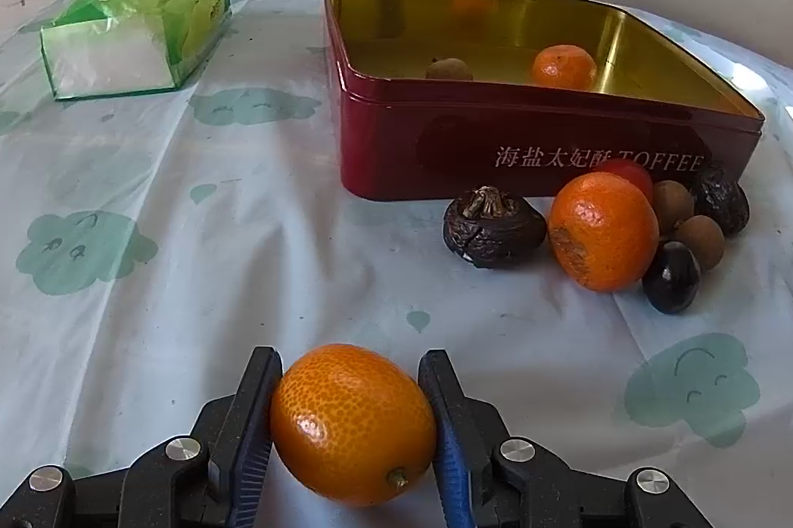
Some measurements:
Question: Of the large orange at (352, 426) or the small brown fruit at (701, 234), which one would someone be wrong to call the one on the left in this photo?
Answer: The small brown fruit.

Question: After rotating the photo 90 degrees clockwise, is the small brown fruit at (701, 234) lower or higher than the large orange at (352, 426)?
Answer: Lower.

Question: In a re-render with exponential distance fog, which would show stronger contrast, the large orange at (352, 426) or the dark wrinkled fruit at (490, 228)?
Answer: The large orange.

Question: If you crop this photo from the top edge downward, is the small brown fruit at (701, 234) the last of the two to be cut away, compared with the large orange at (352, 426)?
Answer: No.

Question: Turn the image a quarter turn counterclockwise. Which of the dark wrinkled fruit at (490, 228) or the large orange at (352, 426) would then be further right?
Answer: The large orange.

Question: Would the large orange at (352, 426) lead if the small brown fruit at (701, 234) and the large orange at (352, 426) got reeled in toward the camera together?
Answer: Yes.

